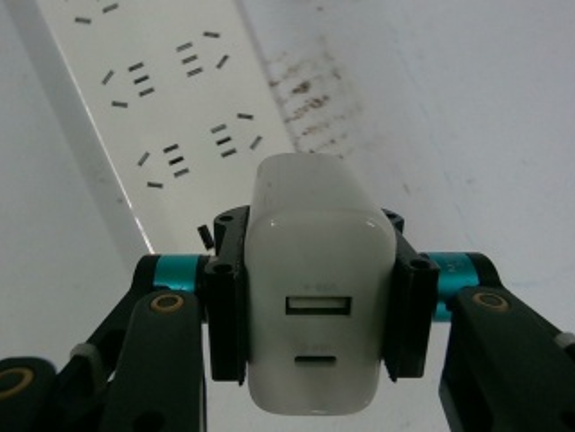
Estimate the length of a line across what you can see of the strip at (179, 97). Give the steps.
Physical size: about 8.6 cm
Edges: (98, 135), (258, 61)
Size in pixels = sqrt((258 - 98)^2 + (135 - 61)^2) = 176 px
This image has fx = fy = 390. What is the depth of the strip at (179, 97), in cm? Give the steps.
Depth = focal length * physical size / size in pixels = 390 * 8.6 / 176 = 19.1 cm
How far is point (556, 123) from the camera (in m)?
0.230
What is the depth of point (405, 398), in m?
0.238
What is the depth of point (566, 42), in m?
0.226
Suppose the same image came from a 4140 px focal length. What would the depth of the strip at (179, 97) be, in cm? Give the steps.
Depth = focal length * physical size / size in pixels = 4140 * 8.6 / 176 = 202.3 cm
